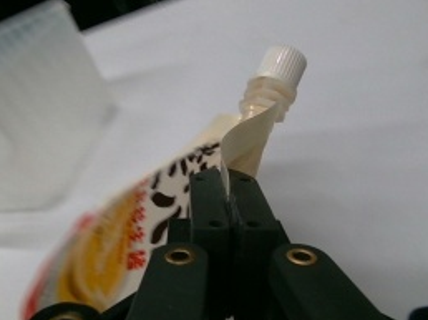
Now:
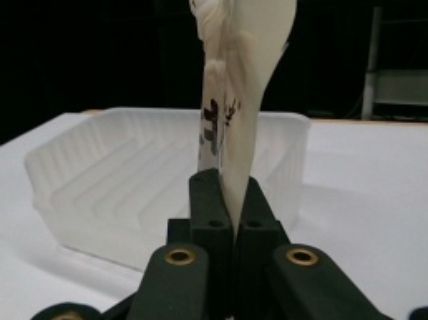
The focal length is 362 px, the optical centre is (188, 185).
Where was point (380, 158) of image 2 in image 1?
[205, 19]
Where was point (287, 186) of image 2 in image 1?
[57, 80]
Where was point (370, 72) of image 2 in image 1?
out of view
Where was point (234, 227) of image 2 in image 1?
on the gripper
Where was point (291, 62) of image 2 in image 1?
out of view
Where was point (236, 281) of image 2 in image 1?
on the gripper
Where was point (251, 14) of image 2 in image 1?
out of view
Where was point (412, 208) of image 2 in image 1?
[218, 59]
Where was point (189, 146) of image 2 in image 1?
out of view
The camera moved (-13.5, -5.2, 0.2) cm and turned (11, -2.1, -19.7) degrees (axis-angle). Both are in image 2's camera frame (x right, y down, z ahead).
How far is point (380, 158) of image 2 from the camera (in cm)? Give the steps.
Match in image 1: (205, 19)
Lens distortion: small
Corrected for the turn = (205, 19) rotated by (-11, 2.1, 19.7) degrees = (257, 112)
Parallax in x = 257 - 380 = -123 px
Pixels from centre = 257 - 188 = 69 px
Depth = (focal length · move right - pixels from centre · move ahead) / parallax = (362 · (-13.5) - 69 · 0.2) / (-123) = (-4887 - 13.8) / (-123) = -4900.8 / (-123) = 39.8 cm
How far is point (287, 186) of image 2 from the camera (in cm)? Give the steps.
Match in image 1: (57, 80)
Lens distortion: small
Corrected for the turn = (57, 80) rotated by (-11, 2.1, 19.7) degrees = (106, 118)
Parallax in x = 106 - 287 = -181 px
Pixels from centre = 106 - 188 = -82 px
Depth = (focal length · move right - pixels from centre · move ahead) / parallax = (362 · (-13.5) - (-82) · 0.2) / (-181) = (-4887 - (-16.4)) / (-181) = -4870.6 / (-181) = 26.9 cm
